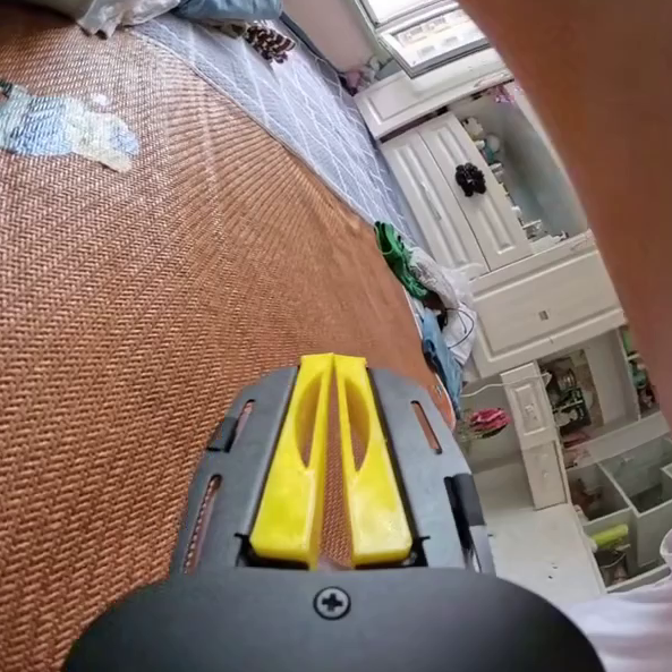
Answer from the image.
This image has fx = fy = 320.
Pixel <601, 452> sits 198 cm from the camera.
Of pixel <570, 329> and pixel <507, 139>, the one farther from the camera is pixel <507, 139>.
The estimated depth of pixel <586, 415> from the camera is 219 cm.
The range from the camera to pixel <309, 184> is 70 cm.
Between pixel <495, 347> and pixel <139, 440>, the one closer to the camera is pixel <139, 440>.
